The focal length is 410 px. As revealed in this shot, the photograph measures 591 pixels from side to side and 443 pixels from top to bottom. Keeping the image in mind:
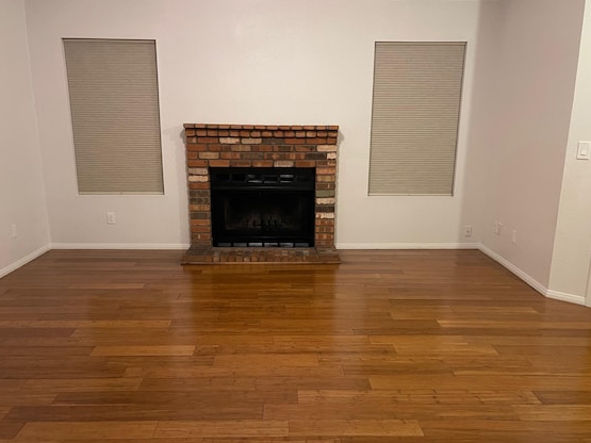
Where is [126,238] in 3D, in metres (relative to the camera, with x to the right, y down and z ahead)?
(-1.84, 0.18, 4.38)

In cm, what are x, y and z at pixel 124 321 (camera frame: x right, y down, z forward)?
(-116, 67, 270)

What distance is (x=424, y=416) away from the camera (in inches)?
72.6

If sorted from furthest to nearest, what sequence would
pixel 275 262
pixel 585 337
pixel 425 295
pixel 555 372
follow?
pixel 275 262
pixel 425 295
pixel 585 337
pixel 555 372

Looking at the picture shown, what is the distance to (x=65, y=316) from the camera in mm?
2751

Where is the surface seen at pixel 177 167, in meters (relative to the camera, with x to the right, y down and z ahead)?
(-1.24, -0.56, 4.28)

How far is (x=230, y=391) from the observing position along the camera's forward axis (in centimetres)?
198

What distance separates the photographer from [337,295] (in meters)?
3.20

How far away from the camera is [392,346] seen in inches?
96.4

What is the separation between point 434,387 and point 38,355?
2170 mm

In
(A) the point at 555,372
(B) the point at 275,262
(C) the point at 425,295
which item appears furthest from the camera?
(B) the point at 275,262

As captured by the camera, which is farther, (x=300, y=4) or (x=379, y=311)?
(x=300, y=4)

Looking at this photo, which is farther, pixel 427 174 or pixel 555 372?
pixel 427 174

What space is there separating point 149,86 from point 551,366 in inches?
159

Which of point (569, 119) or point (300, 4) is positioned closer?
point (569, 119)

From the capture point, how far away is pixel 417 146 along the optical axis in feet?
14.3

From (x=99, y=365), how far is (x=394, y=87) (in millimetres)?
3623

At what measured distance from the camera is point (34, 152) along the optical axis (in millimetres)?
4074

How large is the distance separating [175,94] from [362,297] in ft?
8.96

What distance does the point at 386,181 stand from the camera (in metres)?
4.43

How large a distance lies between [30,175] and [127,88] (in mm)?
1287

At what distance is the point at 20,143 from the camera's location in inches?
151

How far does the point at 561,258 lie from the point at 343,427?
2.37 metres
